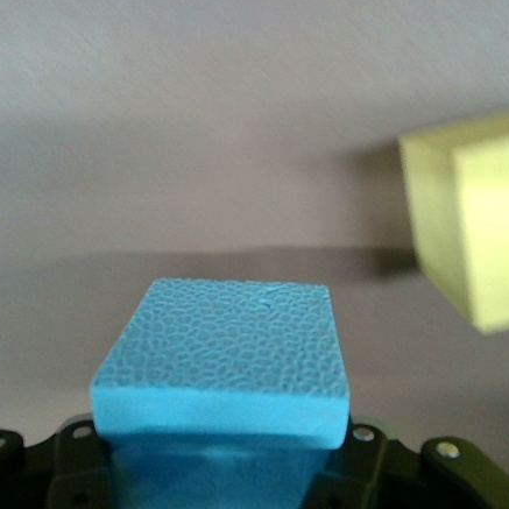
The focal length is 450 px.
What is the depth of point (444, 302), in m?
0.218
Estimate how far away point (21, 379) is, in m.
0.230
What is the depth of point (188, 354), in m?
0.115
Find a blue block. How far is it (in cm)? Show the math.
Position in the image: (218, 363)
Edge pixels: (101, 364), (343, 364)
Size in the image = 343 - 101 = 242 px
Real size ≈ 6.0 cm
Distance = focal length · real size / size in the image = 450 · 6.0 / 242 = 11.2 cm
